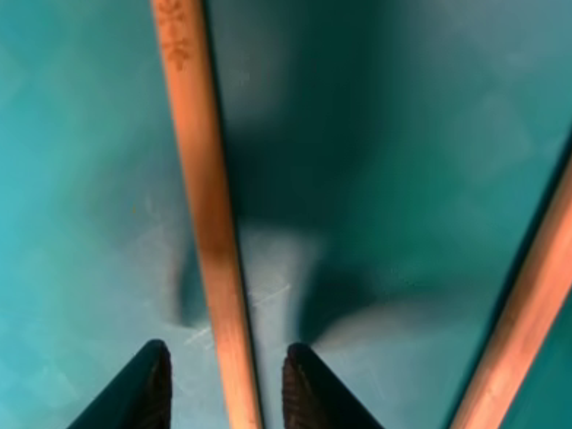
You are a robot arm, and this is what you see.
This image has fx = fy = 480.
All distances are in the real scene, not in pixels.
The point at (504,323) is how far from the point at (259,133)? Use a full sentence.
The actual distance between the point at (259,133) and the point at (504,323) is close to 0.059 meters.
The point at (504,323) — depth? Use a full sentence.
The camera is separated from the point at (504,323) by 0.097 meters.
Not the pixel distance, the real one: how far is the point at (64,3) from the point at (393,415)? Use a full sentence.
The vector from the point at (64,3) to the point at (393,415) has a length of 0.107 meters.
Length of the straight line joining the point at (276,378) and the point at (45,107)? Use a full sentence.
The vector from the point at (276,378) to the point at (45,107) has a length of 0.075 meters.
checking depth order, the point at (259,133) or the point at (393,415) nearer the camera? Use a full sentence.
Between the point at (393,415) and the point at (259,133), the nearer to the camera turns out to be the point at (259,133).
